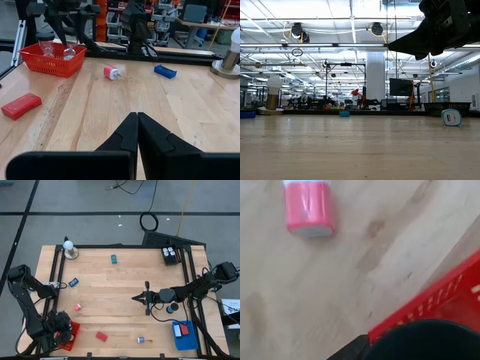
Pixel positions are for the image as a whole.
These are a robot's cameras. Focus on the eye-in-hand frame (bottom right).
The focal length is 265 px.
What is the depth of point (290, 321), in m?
0.185
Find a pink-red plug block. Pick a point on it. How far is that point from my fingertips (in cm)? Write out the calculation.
Where the fingertips would meet: pixel (420, 343), depth: about 11.0 cm
Pink-red plug block: pixel (308, 204), depth: about 15.9 cm
Ahead = object depth - fingertip depth = 15.9 - 11.0 = 4.9 cm
Right of the fingertips: about -6.3 cm
Down from the fingertips: about -7.6 cm
Straight-line distance = sqrt(ahead^2 + right^2 + down^2) = sqrt(4.9^2 + (-6.3)^2 + (-7.6)^2) = 11.0 cm
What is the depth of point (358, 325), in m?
0.184
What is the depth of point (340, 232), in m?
0.188
